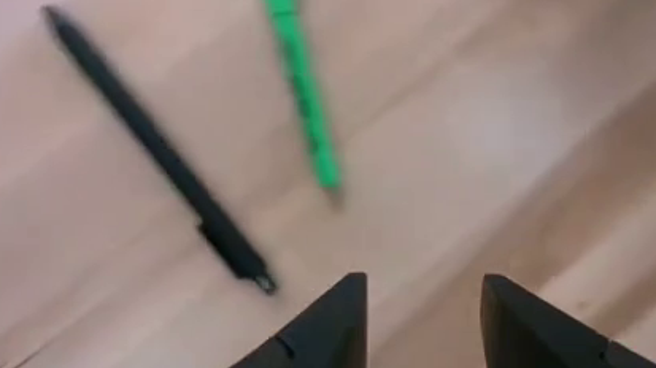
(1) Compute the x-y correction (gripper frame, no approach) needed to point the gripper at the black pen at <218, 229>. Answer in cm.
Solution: To line the gripper up with the black pen at <218, 229> in its own frame, it should move 8.1 cm to the left and 2.6 cm down.
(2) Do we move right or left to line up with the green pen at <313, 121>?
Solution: Relative to my fingers, the green pen at <313, 121> is on my left.
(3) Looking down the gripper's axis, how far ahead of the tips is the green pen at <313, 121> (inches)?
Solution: To be level with the green pen at <313, 121>, the gripper must still advance 4.7 in.
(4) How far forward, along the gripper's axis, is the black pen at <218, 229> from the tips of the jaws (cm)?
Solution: The axial distance from the jaws to the black pen at <218, 229> is 10.3 cm.
